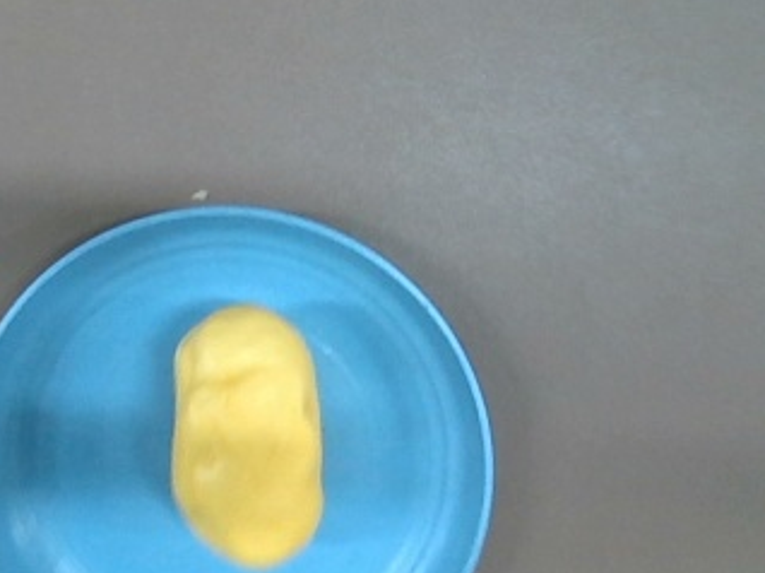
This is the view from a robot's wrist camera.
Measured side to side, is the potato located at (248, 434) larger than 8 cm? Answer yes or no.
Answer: no
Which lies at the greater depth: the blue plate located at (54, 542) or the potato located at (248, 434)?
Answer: blue plate
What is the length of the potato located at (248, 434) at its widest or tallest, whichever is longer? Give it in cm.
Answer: 9
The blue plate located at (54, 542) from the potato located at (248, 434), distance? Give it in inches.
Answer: 4
